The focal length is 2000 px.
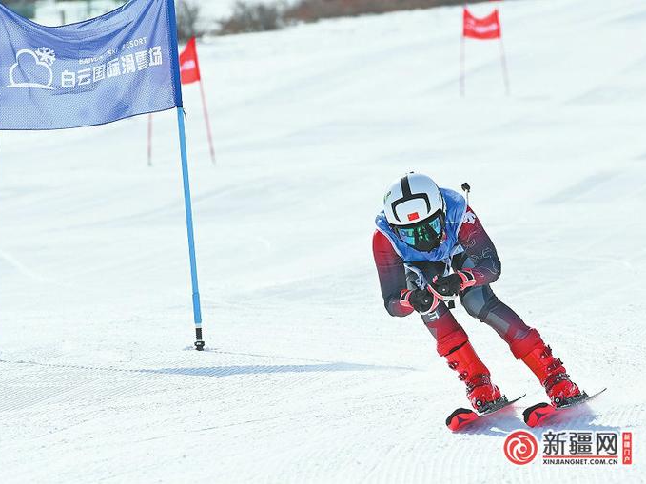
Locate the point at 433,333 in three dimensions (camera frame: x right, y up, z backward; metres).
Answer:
(0.62, -0.51, -11.27)

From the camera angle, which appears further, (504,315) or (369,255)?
(369,255)

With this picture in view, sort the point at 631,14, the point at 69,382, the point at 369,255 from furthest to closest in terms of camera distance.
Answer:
the point at 631,14, the point at 369,255, the point at 69,382

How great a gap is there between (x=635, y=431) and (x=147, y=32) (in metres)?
6.88

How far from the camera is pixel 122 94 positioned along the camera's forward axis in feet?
51.9

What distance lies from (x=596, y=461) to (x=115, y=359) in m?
6.68

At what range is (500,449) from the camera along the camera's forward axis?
10048 millimetres

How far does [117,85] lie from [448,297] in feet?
19.1

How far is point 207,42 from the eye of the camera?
74.5m

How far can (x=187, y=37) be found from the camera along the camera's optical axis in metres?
77.6

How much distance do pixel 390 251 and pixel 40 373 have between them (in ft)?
14.2

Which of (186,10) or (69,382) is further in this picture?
(186,10)

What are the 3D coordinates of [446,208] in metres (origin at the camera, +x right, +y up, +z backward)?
(0.69, 0.19, -11.22)

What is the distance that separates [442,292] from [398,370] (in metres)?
3.33

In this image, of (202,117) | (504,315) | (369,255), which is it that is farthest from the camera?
(202,117)

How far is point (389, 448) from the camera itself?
10.4m

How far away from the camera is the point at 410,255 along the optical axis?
11329mm

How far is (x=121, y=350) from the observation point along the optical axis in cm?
1614

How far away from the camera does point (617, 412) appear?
1089cm

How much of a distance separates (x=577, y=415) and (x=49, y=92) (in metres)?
6.50

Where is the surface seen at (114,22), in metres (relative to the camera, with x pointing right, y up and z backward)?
(-1.64, 1.73, -15.79)

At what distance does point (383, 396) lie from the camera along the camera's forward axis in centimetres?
1241

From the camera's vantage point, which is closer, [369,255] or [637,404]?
[637,404]
